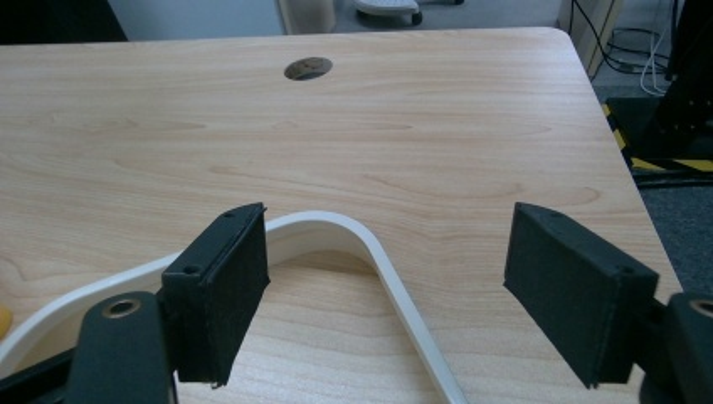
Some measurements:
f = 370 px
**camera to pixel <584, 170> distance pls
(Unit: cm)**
22.3

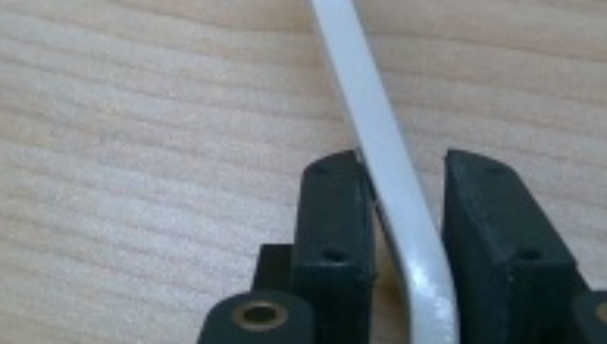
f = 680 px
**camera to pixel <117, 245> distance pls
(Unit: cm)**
12.6

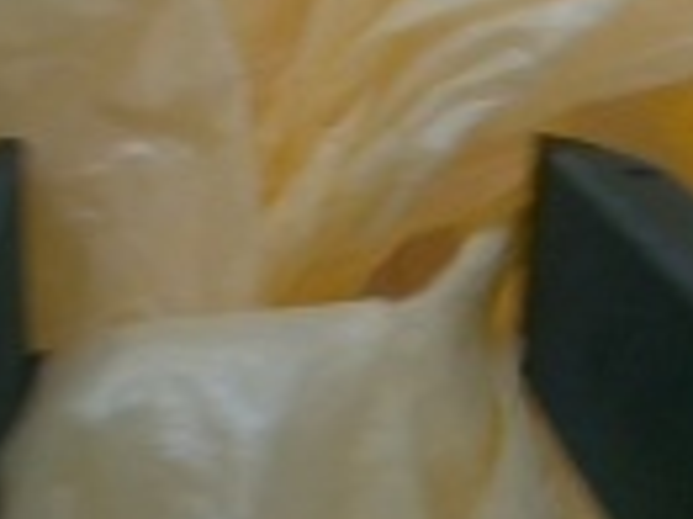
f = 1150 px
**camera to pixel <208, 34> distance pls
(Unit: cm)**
11.7

